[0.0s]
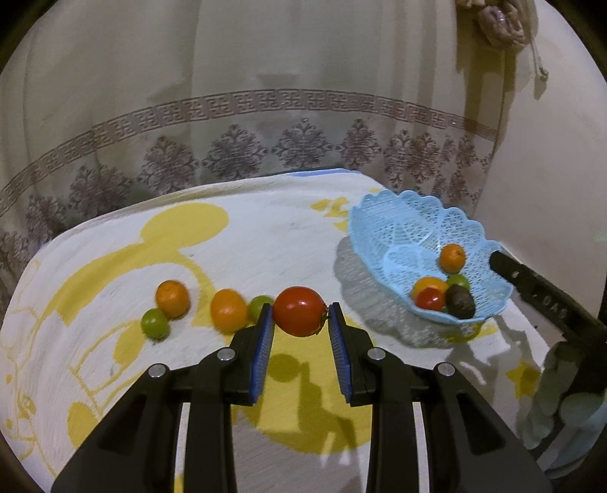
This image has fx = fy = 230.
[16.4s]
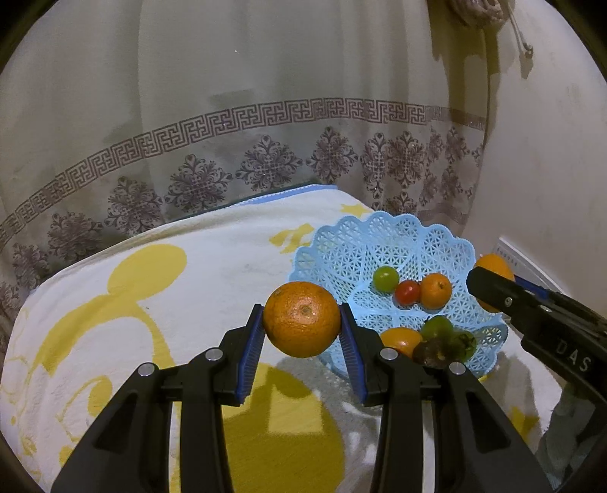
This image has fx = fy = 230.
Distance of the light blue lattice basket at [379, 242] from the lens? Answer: 27.3 cm.
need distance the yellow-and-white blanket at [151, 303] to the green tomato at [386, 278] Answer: 28.3 cm.
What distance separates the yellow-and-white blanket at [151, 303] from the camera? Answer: 25.1 cm.
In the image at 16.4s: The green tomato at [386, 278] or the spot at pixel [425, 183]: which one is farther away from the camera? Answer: The spot at pixel [425, 183].
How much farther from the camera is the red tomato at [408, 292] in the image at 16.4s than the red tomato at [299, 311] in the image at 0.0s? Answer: 10.2 cm.
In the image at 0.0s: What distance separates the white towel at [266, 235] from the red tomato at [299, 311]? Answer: 21.2 cm.
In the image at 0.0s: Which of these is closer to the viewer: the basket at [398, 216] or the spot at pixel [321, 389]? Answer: The spot at pixel [321, 389].
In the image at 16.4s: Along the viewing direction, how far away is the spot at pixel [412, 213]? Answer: 57.8 cm.
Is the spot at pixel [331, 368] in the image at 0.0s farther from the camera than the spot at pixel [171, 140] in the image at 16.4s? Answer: No.
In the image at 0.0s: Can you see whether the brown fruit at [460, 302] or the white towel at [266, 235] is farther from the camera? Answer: The white towel.
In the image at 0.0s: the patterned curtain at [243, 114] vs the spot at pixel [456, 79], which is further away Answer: The spot at pixel [456, 79].
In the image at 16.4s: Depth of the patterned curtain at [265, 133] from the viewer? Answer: 42.8 cm.
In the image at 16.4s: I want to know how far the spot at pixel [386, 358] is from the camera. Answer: 7.3 cm.
